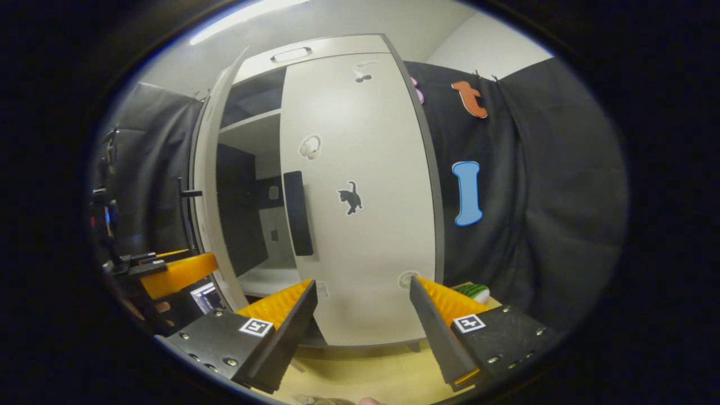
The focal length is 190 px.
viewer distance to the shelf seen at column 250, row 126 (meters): 0.337
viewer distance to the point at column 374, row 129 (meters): 0.274
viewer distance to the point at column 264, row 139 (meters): 0.442
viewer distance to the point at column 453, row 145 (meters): 0.621
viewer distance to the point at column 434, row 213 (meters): 0.284
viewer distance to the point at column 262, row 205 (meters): 0.563
